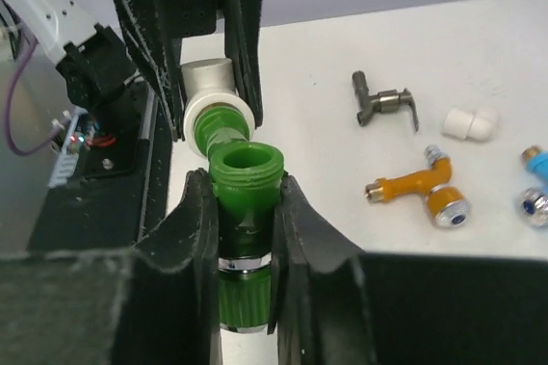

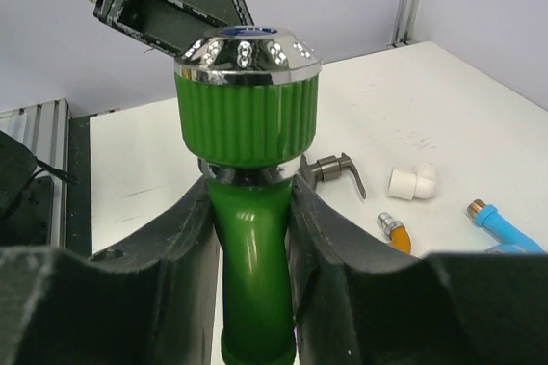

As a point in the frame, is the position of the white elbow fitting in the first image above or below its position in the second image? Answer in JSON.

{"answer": "above"}

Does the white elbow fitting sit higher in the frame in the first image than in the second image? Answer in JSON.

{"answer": "yes"}

